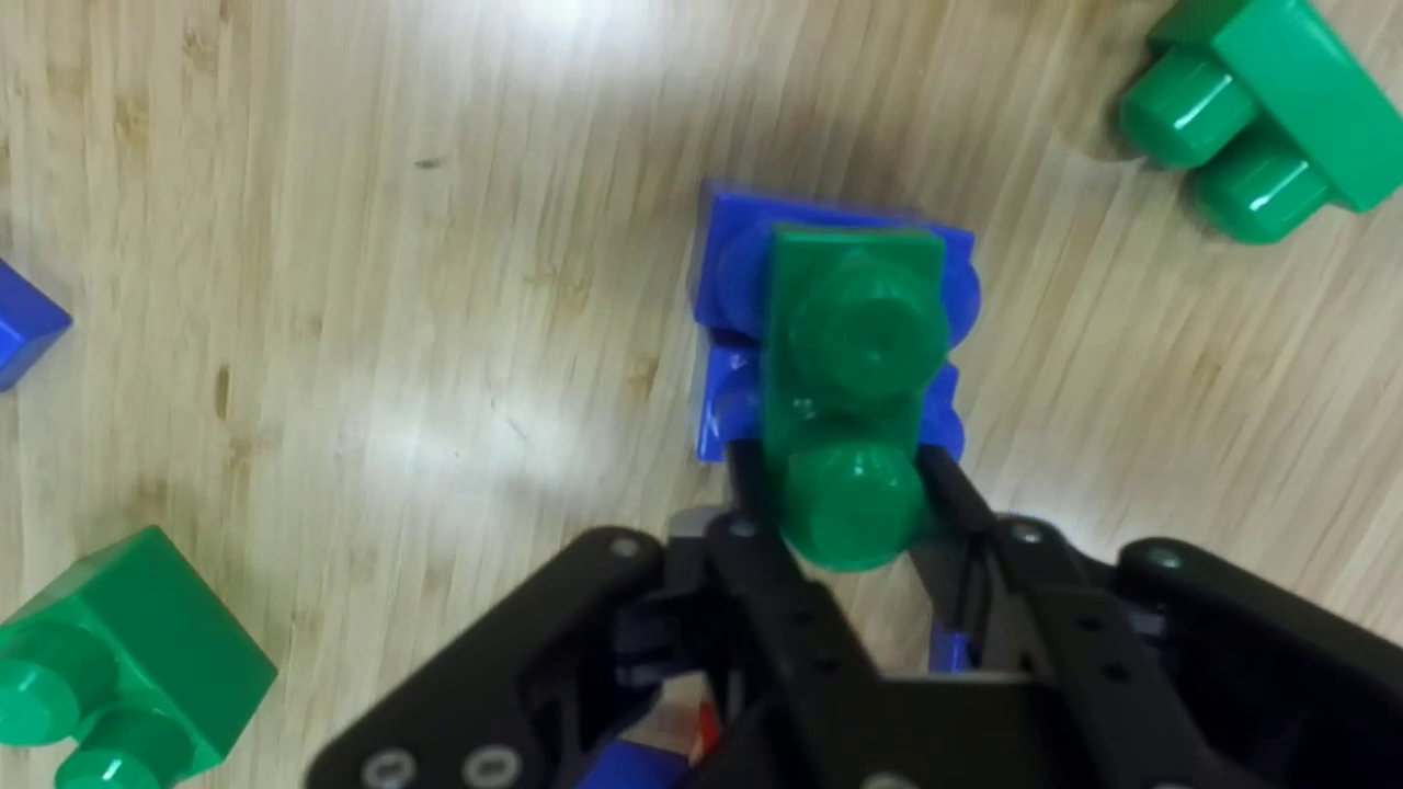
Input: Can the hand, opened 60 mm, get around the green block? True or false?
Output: true
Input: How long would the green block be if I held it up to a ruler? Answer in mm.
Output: It's 63 mm long.
